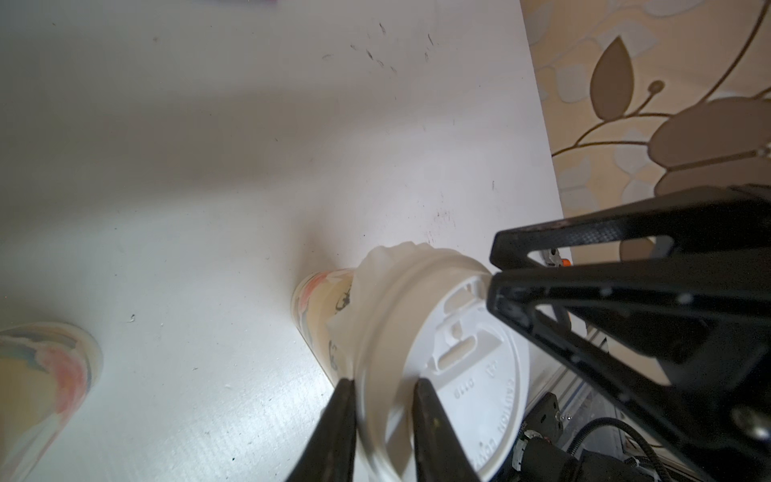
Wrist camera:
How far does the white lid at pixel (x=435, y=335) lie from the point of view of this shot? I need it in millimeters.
Around 95 mm.
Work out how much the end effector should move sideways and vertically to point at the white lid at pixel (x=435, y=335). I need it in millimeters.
Correction is 18 mm right and 17 mm up.
